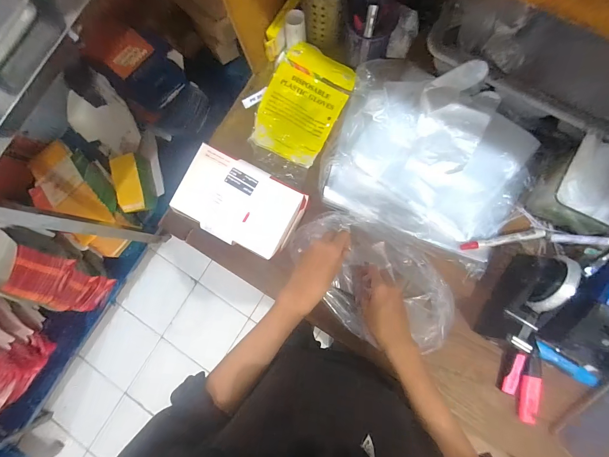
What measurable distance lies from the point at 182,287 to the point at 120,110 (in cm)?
82.9

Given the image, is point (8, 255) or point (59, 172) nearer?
point (8, 255)

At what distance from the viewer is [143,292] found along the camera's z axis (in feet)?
4.632

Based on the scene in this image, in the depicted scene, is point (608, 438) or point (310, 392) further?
point (608, 438)

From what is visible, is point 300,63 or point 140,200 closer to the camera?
point 300,63

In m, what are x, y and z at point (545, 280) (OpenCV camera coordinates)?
(0.358, 0.078, 0.433)

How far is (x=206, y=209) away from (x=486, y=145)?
0.483m

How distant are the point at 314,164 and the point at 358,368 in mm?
355

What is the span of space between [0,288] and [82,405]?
0.781 metres

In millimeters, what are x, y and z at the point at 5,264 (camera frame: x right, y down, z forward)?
(-1077, 128, 1048)

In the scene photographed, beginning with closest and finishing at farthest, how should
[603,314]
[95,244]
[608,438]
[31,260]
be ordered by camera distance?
[603,314], [608,438], [31,260], [95,244]

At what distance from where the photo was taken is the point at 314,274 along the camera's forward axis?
41.1 centimetres

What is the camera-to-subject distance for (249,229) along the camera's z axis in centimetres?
43.3

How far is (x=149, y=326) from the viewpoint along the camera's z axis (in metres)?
1.403

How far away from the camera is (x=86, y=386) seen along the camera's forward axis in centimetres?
142.7

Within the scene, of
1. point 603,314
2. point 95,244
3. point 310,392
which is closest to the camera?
point 310,392

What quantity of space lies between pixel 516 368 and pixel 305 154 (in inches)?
20.43

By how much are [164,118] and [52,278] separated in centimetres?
76.1

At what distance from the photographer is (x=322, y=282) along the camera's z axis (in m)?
0.413

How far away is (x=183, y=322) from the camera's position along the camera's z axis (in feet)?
4.664

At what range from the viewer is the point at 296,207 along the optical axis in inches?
16.90

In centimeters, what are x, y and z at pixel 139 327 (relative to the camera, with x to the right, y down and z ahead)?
(-80.0, 48.2, 141.0)

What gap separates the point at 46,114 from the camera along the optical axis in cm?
122.6
